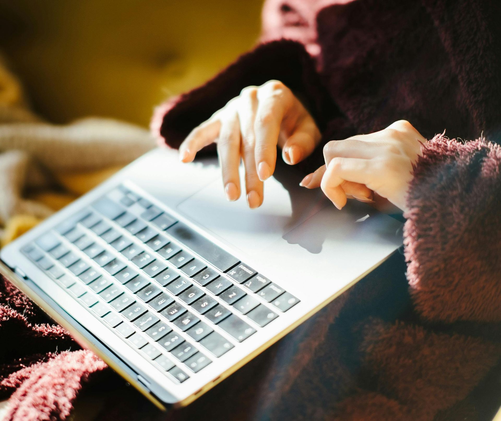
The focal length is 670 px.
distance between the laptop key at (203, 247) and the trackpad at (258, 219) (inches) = 1.9
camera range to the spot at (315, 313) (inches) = 17.7
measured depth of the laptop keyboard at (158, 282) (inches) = 19.2
